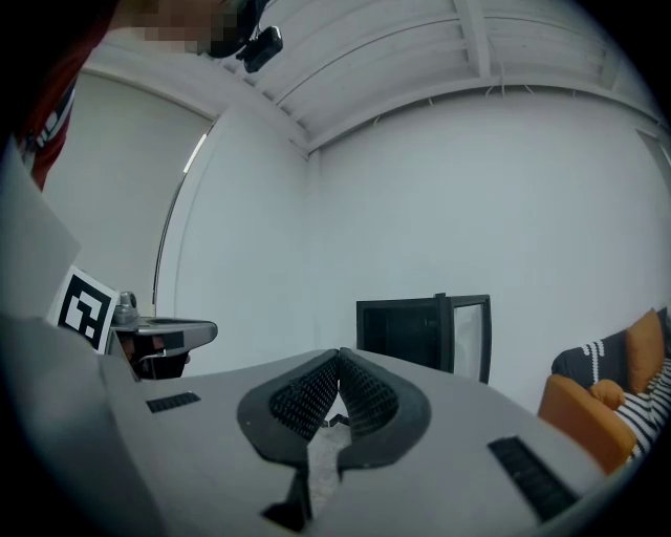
As far as I can tell, the point at [253, 296] is 99.7 centimeters from the camera.
Taking depth into account, the point at [374, 392] and the point at [359, 192] are 144.6 centimeters apart.
The direct distance between the point at [449, 202] and the point at [355, 154] works out to 105.5 centimeters.
The scene depth at the point at [373, 298] is 108.1 centimeters.
